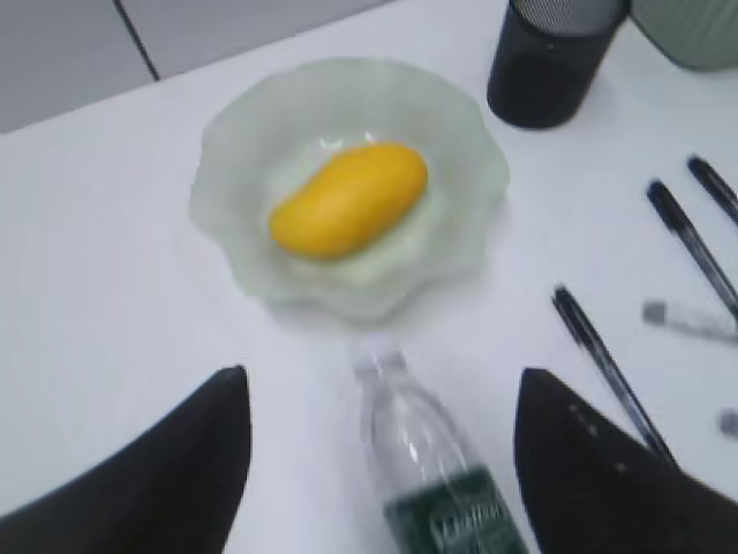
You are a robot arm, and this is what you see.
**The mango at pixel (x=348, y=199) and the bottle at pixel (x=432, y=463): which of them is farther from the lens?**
The mango.

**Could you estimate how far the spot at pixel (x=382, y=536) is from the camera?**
33.4 centimetres.

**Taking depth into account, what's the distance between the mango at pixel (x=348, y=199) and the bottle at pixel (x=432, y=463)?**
17.0 centimetres.

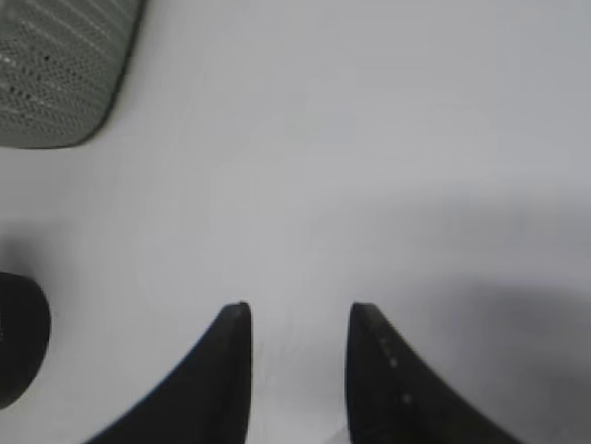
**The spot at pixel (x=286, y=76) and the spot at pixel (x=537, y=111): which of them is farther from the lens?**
The spot at pixel (x=286, y=76).

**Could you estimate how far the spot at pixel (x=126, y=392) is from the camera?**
28.3 centimetres.

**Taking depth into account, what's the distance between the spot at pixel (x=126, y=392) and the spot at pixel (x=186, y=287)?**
6.1 centimetres.

